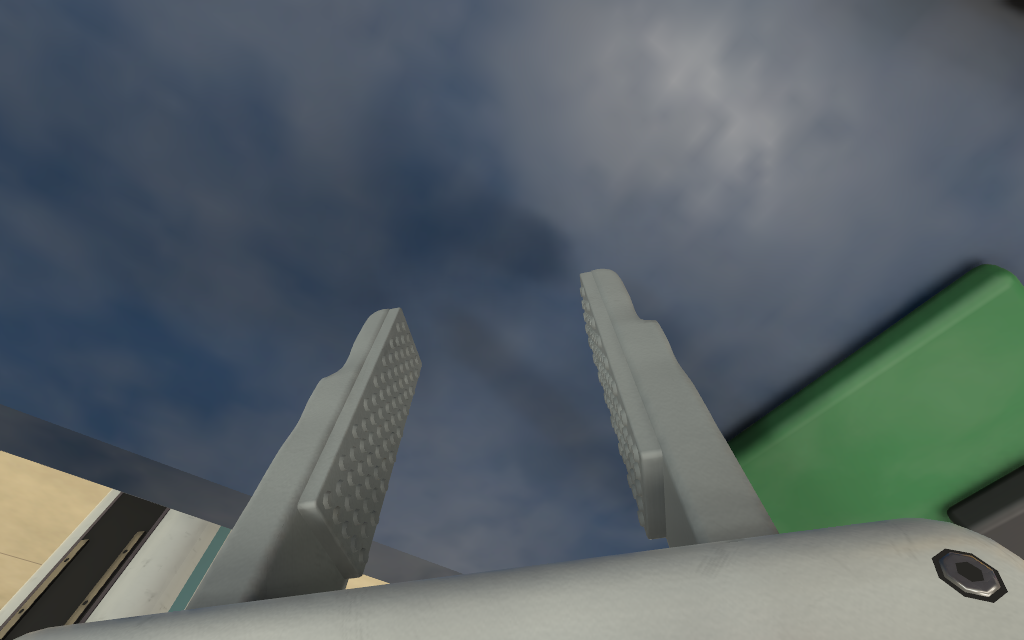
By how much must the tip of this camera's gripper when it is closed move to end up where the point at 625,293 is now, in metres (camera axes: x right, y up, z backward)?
(0.034, 0.003, 0.031)

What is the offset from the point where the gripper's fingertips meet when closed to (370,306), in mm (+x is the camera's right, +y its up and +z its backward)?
(-49, 1, -25)

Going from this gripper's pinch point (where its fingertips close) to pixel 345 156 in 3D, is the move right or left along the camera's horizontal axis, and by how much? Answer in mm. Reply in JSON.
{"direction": "left", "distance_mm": 48}

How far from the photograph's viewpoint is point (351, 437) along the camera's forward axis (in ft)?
0.299

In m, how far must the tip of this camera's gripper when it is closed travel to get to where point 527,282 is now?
0.025

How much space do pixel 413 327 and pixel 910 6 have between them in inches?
7.13

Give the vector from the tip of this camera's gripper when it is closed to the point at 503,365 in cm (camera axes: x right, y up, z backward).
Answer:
(0.1, -2.3, -3.9)

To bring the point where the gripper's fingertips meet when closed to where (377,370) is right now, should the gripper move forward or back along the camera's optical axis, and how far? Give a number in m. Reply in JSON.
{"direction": "back", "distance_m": 0.036}

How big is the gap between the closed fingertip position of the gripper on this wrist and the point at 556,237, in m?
0.034

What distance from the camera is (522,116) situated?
138mm

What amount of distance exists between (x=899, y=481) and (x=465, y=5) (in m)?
0.256

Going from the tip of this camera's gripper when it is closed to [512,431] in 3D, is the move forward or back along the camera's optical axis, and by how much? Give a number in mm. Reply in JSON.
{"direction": "forward", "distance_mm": 57}

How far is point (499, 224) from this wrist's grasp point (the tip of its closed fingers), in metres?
0.030

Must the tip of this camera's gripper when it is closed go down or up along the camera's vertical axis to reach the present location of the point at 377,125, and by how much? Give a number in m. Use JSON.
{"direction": "up", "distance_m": 0.056}

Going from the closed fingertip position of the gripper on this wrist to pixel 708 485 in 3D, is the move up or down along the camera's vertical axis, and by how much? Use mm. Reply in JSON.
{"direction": "down", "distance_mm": 27}

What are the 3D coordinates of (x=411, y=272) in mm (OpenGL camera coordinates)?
(-37, 17, -164)

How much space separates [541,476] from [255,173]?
173 millimetres

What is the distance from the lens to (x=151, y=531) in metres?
0.574

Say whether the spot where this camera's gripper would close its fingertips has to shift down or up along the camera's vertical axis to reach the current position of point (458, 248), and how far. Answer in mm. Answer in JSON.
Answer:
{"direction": "up", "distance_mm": 21}

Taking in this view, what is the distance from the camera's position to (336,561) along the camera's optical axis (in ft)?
0.271
